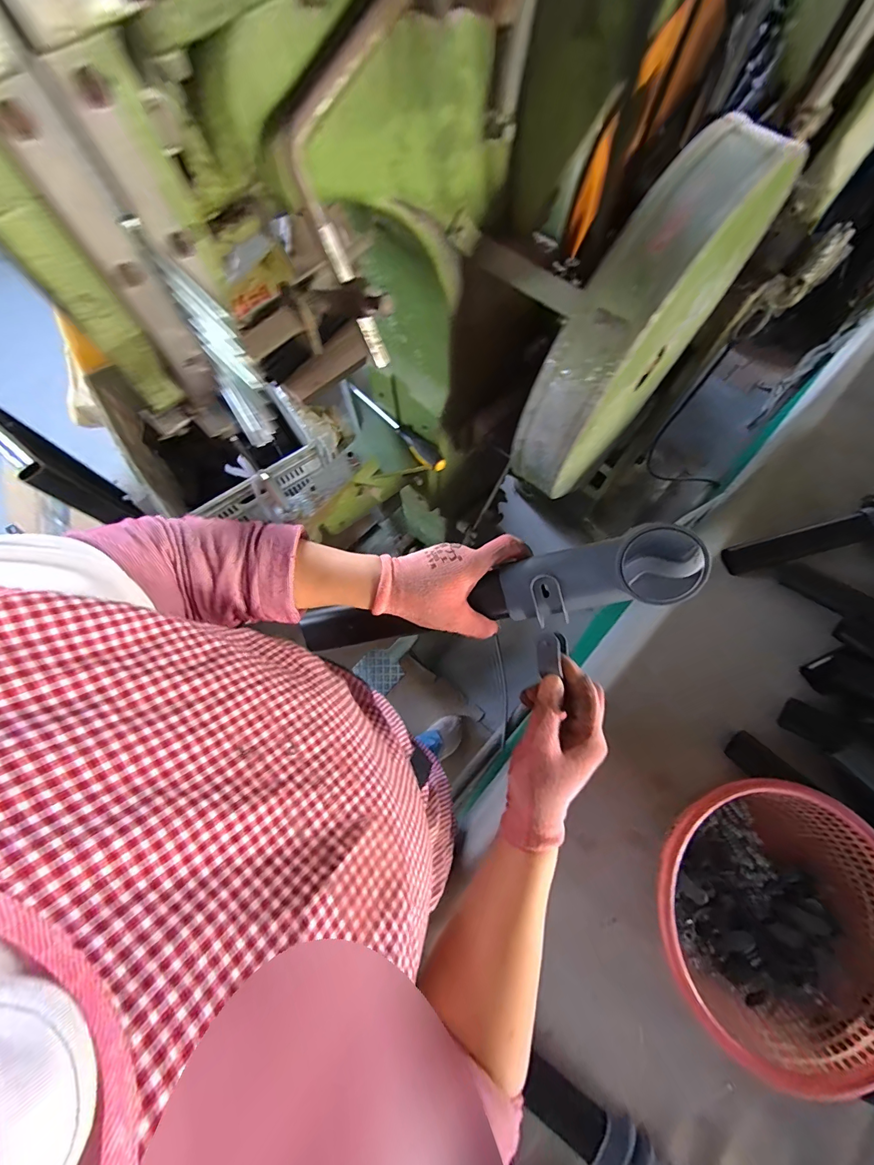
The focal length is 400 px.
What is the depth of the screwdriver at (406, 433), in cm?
68.9
